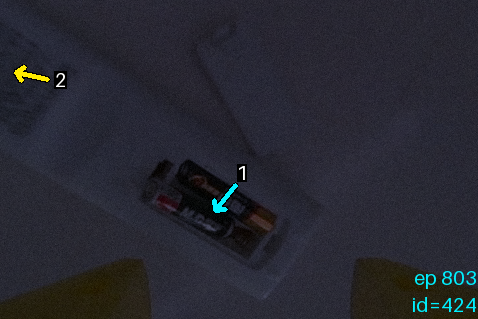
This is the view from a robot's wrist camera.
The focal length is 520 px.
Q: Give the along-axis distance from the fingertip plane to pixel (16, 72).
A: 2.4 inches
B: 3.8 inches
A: B: 3.8 inches
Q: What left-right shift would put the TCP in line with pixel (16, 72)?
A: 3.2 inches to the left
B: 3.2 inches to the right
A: A: 3.2 inches to the left
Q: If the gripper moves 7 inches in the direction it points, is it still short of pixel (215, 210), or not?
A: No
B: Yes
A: A: No
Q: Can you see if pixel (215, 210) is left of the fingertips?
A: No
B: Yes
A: B: Yes
